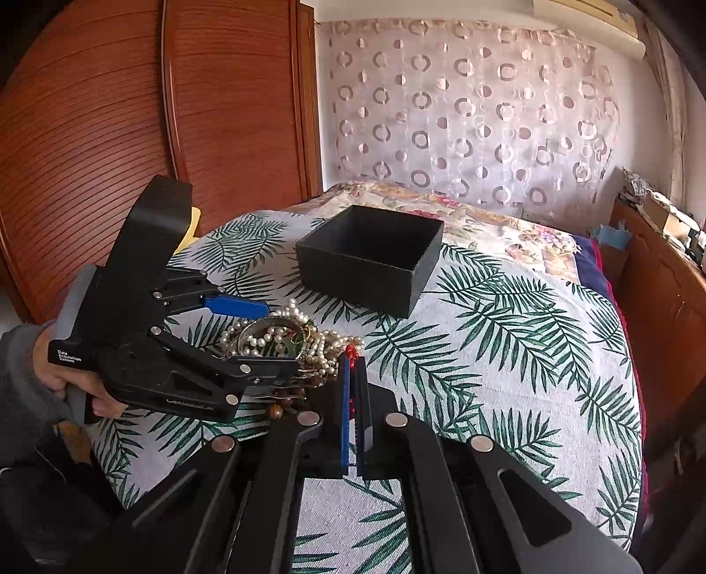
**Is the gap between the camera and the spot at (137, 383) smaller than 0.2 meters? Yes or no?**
Yes.

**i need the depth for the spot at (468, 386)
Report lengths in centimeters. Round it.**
20 centimeters.

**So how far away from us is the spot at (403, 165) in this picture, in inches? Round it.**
77 inches.

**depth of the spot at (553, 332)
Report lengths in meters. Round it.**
0.23 meters.

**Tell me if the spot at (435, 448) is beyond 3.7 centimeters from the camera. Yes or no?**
Yes.

